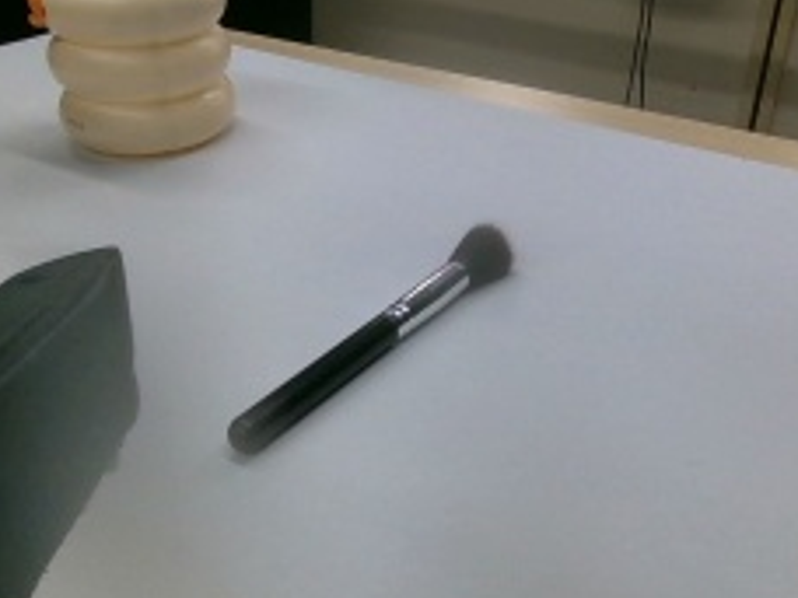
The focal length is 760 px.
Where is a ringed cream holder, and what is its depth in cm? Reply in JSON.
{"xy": [127, 8], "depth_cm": 39.2}
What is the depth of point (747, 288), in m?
0.325
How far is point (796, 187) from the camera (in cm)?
41.4
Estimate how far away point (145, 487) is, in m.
0.227
